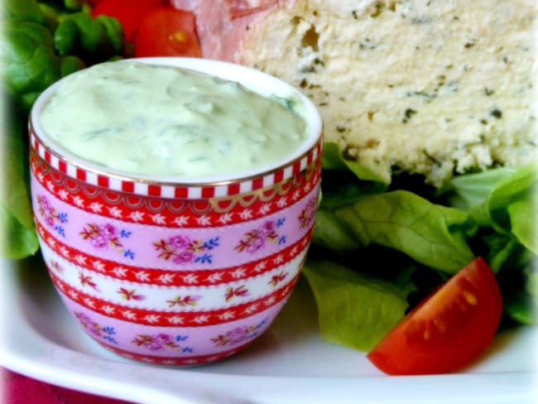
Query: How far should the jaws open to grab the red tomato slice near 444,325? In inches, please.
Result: 0.6in
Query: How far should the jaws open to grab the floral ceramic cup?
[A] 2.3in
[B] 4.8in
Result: [A]
